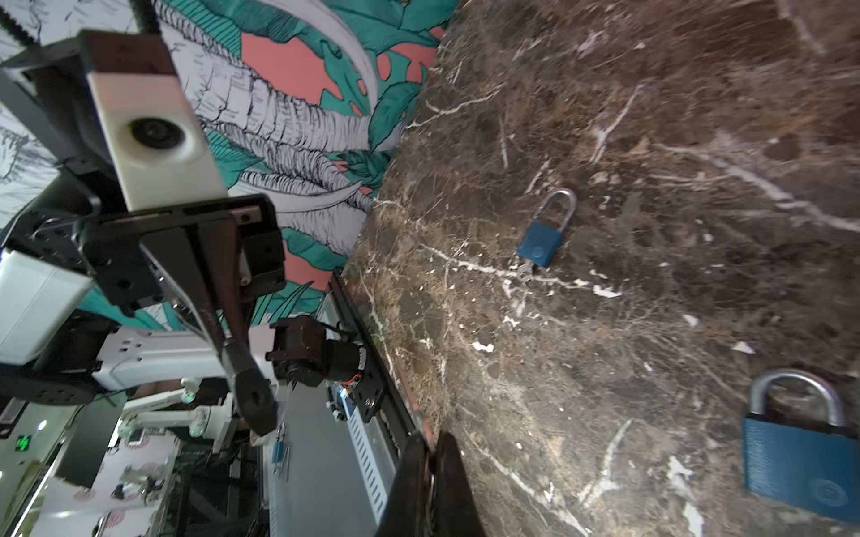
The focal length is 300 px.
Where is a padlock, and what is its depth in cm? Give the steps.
Position in the image: (542, 241)
Opposite edges: (529, 226), (562, 241)
Span in the image = sqrt((562 - 529)^2 + (241 - 226)^2) = 36 px
True span: about 3.5 cm
Depth = focal length * true span / span in the image = 300 * 3.5 / 36 = 29.2 cm
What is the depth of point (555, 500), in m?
0.238
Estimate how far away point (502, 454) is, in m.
0.283
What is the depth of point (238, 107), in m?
0.566
